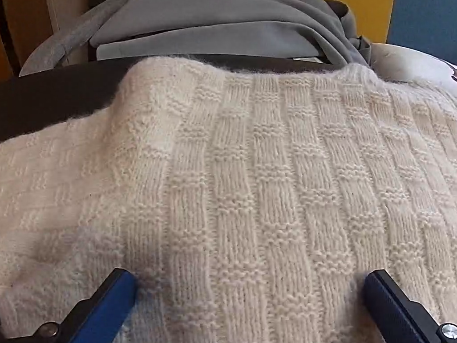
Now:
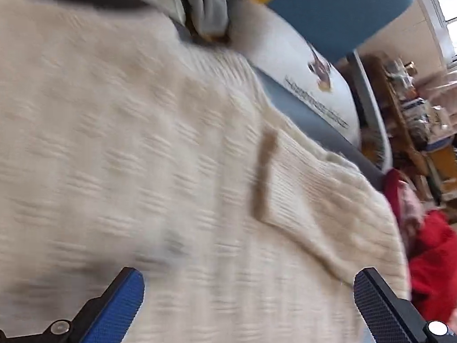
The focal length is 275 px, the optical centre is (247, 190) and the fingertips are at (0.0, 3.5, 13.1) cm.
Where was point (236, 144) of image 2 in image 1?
out of view
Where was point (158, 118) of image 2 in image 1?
[411, 137]
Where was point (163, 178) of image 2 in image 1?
[440, 180]
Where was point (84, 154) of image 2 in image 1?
[381, 173]
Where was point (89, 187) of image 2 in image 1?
[398, 196]
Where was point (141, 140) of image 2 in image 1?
[411, 155]
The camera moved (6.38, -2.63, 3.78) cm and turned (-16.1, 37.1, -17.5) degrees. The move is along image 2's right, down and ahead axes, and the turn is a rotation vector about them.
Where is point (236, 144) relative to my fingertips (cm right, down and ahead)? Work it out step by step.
Same point in image 1: out of view, so can't triangulate
Estimated depth ≈ 19.5 cm
Right of the camera = (x - centre x) · depth / focal length = (236 - 247) · 19.5 / 275 = -0.8 cm
Down from the camera = (y - centre y) · depth / focal length = (144 - 190) · 19.5 / 275 = -3.3 cm
Offset = (right, down, depth) - fingertips = (-0.8, -3.3, 19.5) - (0.0, 3.5, 13.1) = (-0.8, -6.8, 6.4) cm
Would closing now pinch that exact spot? no
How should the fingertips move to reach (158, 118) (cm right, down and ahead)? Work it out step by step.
Same point in image 1: (411, 137)
Lens distortion: too large to triangulate
Estimated depth ≈ 15.2 cm
Right of the camera ≈ -5.3 cm
Down from the camera ≈ -4.2 cm
Offset = (right, down, depth) - fingertips = (-5.3, -4.2, 15.2) - (0.0, 3.5, 13.1) = (-5.3, -7.7, 2.1) cm
Would closing now pinch that exact spot? no
